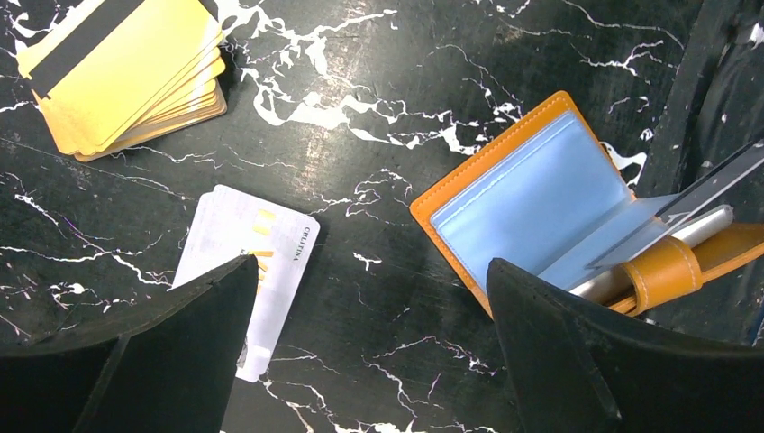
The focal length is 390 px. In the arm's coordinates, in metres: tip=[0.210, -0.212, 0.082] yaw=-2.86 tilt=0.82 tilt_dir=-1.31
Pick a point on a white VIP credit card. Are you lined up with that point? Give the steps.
White VIP credit card: pixel (242, 225)
Where the gripper would land if lowered straight down: (367, 244)
Offset right in the picture ≈ -0.062 m
Offset up in the picture ≈ 0.012 m
Picture right, in the arm's axes = (cos(yaw), sin(yaw)) = (cos(-2.86), sin(-2.86)) = (-0.961, -0.278)
Picture up, in the arm's axes = (-sin(yaw), cos(yaw)) = (0.278, -0.961)
Move = offset right · picture right + offset up · picture up = -0.062 · (-0.961, -0.278) + 0.012 · (0.278, -0.961) = (0.063, 0.006) m
Target = tip + move = (0.210, -0.212) + (0.063, 0.006) = (0.273, -0.206) m
Length of the move = √(0.063² + 0.006²) = 0.063 m
Lined up (within 0.02 m)? 0.063 ≥ 0.02, so no
